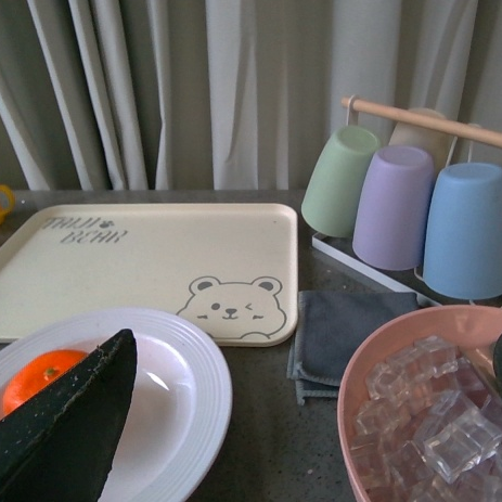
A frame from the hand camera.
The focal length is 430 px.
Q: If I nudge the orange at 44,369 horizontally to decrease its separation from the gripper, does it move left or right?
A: right
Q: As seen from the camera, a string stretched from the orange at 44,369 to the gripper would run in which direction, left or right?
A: right
